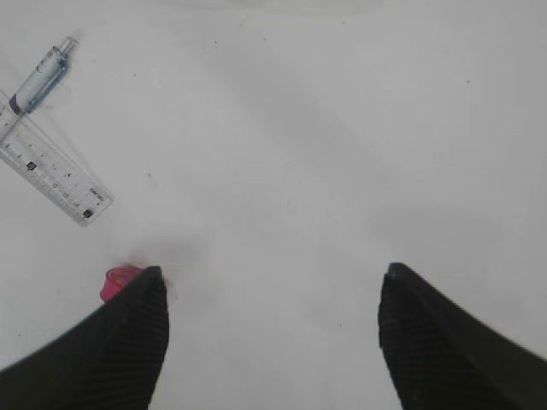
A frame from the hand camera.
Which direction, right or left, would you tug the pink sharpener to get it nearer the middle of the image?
right
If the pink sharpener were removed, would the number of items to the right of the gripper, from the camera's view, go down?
no
